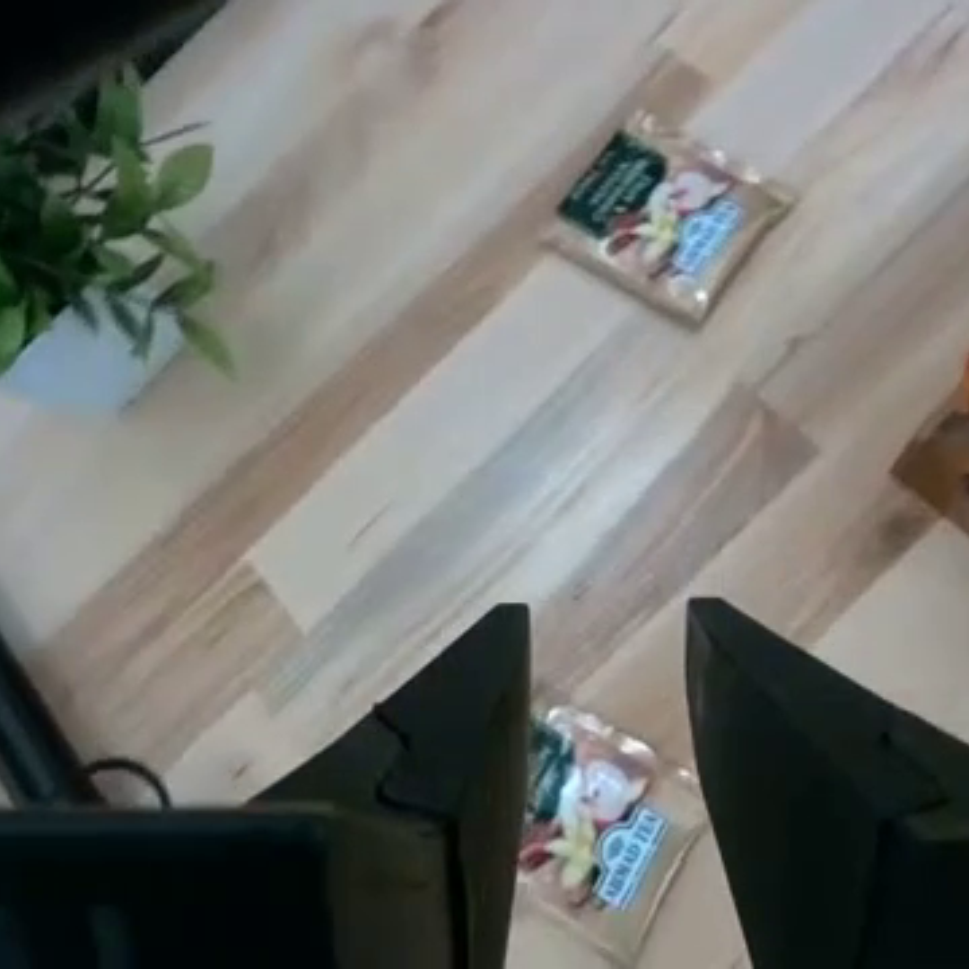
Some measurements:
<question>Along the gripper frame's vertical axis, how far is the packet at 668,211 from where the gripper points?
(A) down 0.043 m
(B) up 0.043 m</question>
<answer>B</answer>
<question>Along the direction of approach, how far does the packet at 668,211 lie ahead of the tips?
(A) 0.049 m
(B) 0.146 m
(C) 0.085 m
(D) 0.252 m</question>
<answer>D</answer>
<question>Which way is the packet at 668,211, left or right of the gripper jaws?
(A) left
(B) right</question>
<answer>B</answer>
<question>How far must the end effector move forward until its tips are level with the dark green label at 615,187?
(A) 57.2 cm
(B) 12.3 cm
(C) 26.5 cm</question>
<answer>C</answer>
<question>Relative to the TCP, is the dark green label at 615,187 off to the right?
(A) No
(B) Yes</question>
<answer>B</answer>
